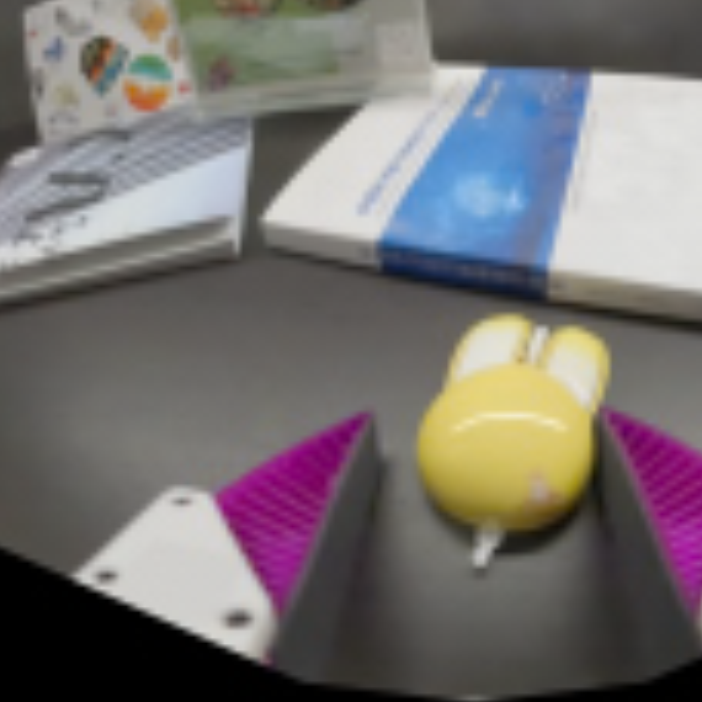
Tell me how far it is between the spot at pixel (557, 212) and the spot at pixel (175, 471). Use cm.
21.8cm.

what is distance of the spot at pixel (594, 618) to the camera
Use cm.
15.1cm.

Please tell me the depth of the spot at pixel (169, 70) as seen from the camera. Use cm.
44.0cm.

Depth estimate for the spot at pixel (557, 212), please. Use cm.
24.7cm.

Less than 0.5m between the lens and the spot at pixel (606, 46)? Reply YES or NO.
YES.

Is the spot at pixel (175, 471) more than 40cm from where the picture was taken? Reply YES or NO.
NO.

